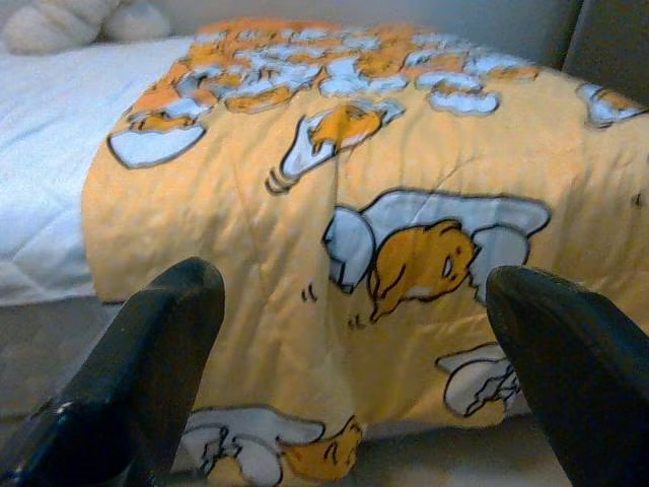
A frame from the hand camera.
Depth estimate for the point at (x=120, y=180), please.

about 51.3 centimeters

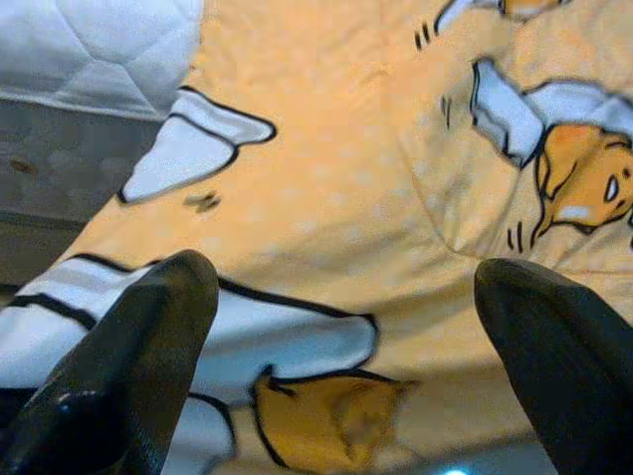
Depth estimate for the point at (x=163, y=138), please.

about 32.2 centimeters

